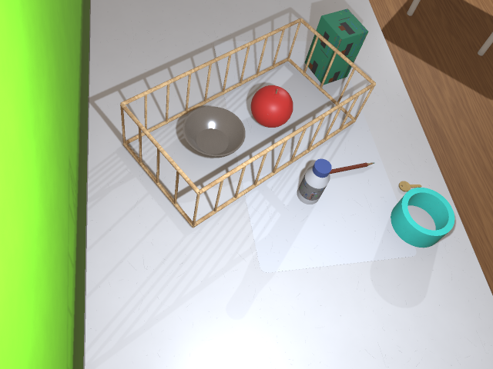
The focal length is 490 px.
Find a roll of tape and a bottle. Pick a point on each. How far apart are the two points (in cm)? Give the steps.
Roll of tape: pixel (430, 206), depth: about 91.2 cm
Bottle: pixel (314, 182), depth: about 83.6 cm
Difference across the image: about 22.9 cm
Depth difference = 91.2 - 83.6 = 7.6 cm
Total distance = sqrt(difference across the image^2 + depth difference^2) = sqrt(22.9^2 + 7.6^2) = 24.1 cm
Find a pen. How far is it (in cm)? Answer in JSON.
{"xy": [350, 167], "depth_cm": 94.3}
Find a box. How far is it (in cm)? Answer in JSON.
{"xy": [342, 38], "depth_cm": 95.4}
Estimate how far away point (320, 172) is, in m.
0.817
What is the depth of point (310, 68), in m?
1.077
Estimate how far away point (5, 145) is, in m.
0.393
